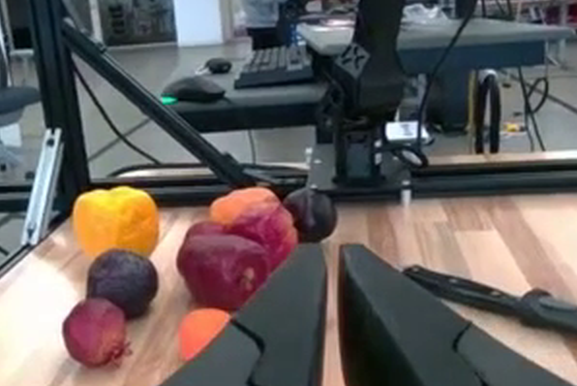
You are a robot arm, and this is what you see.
The red fruit @ (97, 344) is the target; the vertical direction the dark purple fruit @ (122, 276) needs to travel in the image is down.
To bring the red fruit @ (97, 344) to the horizontal middle of the image, push it to the right.
To be in the horizontal centre of the wrist-camera image, the dark purple fruit @ (122, 276) would need to be nudged to the right.
